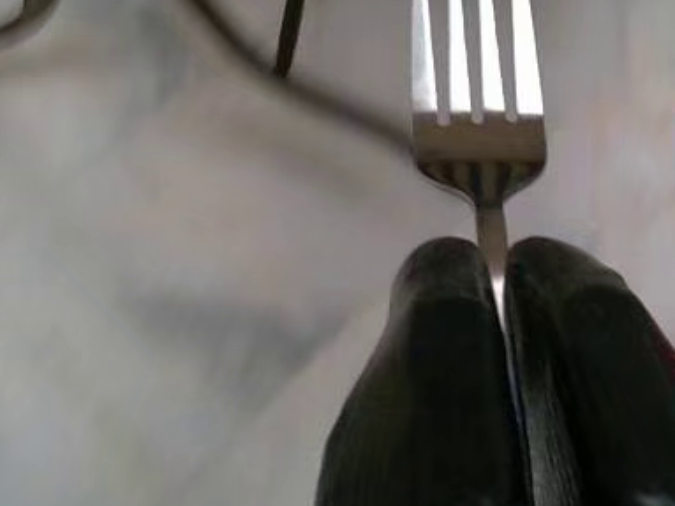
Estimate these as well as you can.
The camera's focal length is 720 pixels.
What's the range from the camera to pixel (x=226, y=379)? Measure in centimeters. Return JSON. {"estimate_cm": 70.8}
Could you figure out which of pixel (x=73, y=92) and pixel (x=490, y=171) is farther away? Return JSON. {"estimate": "pixel (x=73, y=92)"}
Can you tell me whether pixel (x=508, y=127) or pixel (x=27, y=205) is closer to the camera? Return JSON. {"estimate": "pixel (x=508, y=127)"}
Depth reading at pixel (x=279, y=406)? Measure in centimeters. Return JSON. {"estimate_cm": 69.6}
What's the straight distance from pixel (x=27, y=205) over to pixel (x=226, y=379)? Measure in centimeters. Return JSON. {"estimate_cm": 30.1}
100 centimeters — is pixel (x=196, y=395) closer than that to the camera? Return JSON. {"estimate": true}
